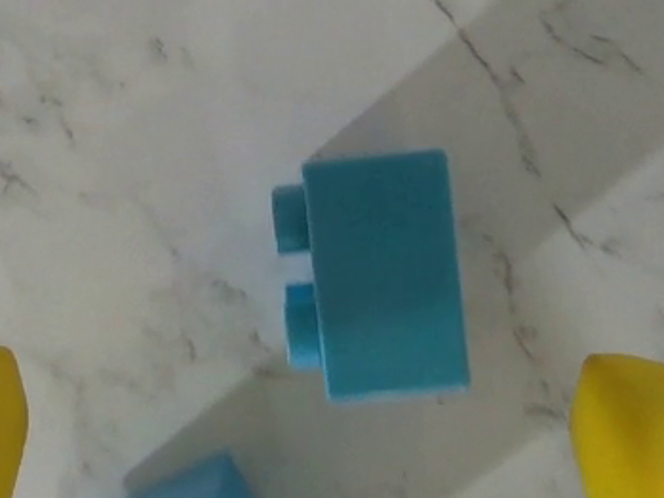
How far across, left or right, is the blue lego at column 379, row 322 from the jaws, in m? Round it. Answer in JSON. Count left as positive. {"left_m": -0.01}
